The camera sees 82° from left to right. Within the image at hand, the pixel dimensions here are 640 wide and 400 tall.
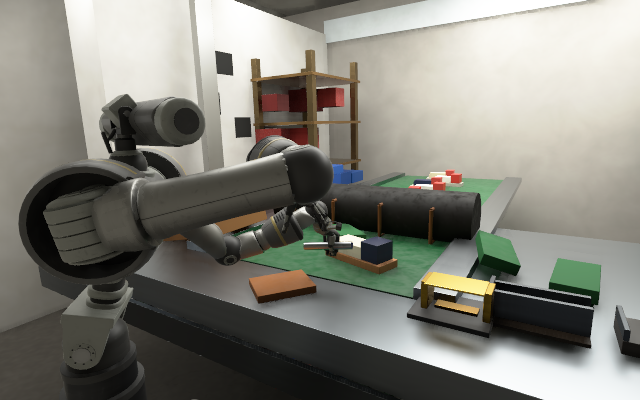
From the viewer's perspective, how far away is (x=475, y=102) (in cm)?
371.2

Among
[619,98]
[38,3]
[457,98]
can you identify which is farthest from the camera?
[457,98]

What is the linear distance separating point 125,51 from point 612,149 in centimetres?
392.0

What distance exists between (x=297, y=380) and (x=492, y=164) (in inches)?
131.24

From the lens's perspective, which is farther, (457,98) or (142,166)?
(457,98)

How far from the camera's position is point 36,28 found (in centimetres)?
257.9

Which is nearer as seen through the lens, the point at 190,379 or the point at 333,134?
the point at 190,379

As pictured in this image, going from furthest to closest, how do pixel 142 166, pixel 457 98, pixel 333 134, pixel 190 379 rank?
pixel 333 134 → pixel 457 98 → pixel 190 379 → pixel 142 166

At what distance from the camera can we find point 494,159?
12.187ft

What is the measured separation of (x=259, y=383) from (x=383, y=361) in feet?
4.194

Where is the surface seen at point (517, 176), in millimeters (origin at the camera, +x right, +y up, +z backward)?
(1940, 231, -3634)

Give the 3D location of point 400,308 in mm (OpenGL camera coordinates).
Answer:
(246, -331, -1129)

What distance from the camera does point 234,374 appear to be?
6.707ft

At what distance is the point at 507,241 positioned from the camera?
1527 mm

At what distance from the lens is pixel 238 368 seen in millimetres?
1206

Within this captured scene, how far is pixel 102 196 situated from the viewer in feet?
1.730

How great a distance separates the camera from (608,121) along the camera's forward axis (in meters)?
3.189

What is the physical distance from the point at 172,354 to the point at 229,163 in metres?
1.617

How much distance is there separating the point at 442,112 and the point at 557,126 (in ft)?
3.445

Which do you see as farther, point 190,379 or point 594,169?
point 594,169

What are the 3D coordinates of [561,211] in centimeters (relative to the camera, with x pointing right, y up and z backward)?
(228.0, -10.9, -349.2)

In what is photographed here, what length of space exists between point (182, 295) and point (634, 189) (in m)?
3.720

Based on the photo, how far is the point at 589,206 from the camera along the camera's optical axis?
3.370m
